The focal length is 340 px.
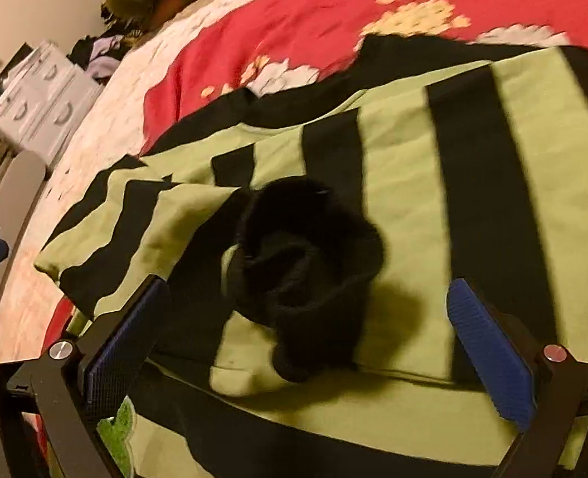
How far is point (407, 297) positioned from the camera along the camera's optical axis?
14.4 cm

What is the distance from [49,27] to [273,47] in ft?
7.117

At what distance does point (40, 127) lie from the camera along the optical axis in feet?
4.093

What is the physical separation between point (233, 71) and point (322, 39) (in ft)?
0.376

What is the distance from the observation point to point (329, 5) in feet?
0.991

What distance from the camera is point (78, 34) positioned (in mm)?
1629

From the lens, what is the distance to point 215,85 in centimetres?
35.6

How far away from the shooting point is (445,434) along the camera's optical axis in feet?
0.347

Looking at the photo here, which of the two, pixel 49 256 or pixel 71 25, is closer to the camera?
pixel 49 256

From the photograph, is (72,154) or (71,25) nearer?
(72,154)

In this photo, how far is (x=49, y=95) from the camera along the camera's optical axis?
4.183ft

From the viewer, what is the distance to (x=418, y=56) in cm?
19.0

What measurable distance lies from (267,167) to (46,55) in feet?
5.943

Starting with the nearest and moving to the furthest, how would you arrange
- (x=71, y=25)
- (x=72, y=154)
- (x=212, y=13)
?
1. (x=212, y=13)
2. (x=72, y=154)
3. (x=71, y=25)

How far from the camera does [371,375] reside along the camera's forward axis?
0.454ft

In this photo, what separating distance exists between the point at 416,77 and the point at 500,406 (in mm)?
187

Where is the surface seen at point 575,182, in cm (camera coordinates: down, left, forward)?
(-1.9, -12.0, 10.9)

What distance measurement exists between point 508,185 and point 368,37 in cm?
15.9

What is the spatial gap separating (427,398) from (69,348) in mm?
122

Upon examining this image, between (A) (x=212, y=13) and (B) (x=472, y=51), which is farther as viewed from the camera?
(A) (x=212, y=13)

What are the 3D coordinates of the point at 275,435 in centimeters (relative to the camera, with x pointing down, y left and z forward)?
(9.5, 0.9, 14.5)

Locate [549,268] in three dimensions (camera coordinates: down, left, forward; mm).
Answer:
(15, -97, 106)

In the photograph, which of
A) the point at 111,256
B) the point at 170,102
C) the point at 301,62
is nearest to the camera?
the point at 111,256
